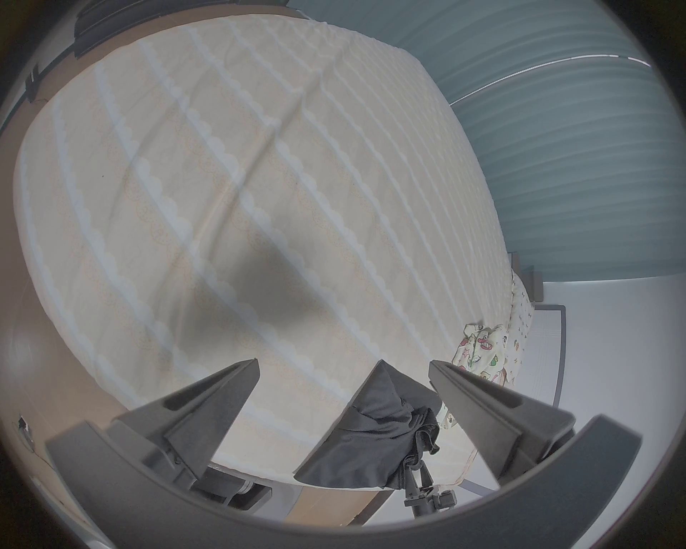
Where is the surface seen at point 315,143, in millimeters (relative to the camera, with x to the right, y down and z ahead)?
(-36, -177, 218)

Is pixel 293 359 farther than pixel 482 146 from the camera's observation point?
No

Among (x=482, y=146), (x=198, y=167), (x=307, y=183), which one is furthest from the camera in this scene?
(x=482, y=146)

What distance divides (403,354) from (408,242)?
0.198 meters

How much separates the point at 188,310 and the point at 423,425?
0.432 metres

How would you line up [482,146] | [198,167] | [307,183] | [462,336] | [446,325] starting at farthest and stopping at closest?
[482,146] → [462,336] → [446,325] → [307,183] → [198,167]

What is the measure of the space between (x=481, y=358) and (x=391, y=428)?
1.319ft

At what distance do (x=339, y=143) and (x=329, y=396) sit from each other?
0.355 meters

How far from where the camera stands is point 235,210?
0.542ft

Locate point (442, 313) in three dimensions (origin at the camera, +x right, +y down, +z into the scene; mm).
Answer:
(228, 90, 385)

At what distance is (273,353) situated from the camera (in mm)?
179

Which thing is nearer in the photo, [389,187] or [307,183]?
[307,183]

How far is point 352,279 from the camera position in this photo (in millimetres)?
243

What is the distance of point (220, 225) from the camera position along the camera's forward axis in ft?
0.511

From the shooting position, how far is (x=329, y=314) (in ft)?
0.727

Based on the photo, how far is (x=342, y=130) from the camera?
24.5 cm

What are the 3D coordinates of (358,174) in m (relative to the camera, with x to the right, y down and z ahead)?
(0.025, -0.149, 0.258)

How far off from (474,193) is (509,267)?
805 millimetres

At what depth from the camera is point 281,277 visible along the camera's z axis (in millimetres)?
191

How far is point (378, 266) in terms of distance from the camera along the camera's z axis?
272mm

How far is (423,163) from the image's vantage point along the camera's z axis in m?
0.378

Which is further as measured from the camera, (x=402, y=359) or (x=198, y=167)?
(x=402, y=359)
